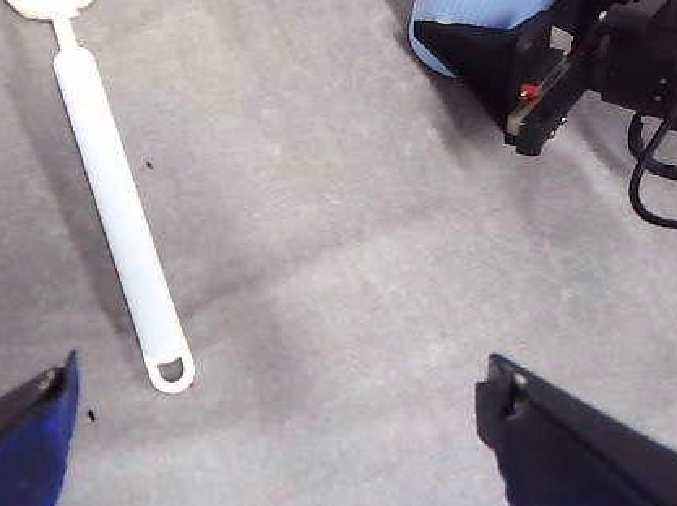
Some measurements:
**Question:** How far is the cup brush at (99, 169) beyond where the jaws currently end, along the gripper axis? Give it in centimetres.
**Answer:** 20.4 centimetres.

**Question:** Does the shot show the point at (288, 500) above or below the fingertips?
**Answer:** The point at (288, 500) appears below the fingertips in the shot.

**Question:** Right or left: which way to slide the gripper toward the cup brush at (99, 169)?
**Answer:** Confirmed: left.

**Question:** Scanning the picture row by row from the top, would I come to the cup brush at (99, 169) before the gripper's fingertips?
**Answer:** Yes.

